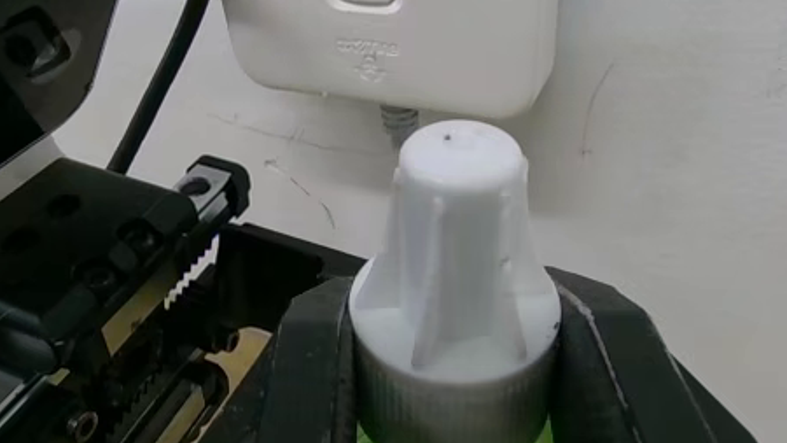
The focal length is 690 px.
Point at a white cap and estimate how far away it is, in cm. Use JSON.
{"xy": [453, 310], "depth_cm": 7.6}
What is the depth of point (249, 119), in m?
0.300
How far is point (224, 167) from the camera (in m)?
0.137
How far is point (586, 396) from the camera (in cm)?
7.4
